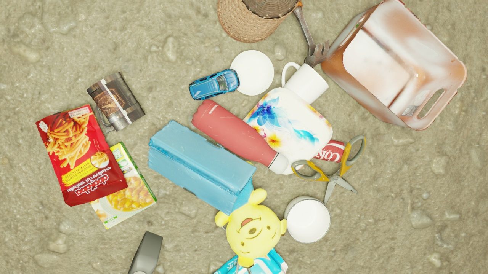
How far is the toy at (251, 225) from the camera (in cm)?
82.7
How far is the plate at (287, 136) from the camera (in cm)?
82.0
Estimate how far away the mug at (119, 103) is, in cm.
77.7
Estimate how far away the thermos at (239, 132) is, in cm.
79.4
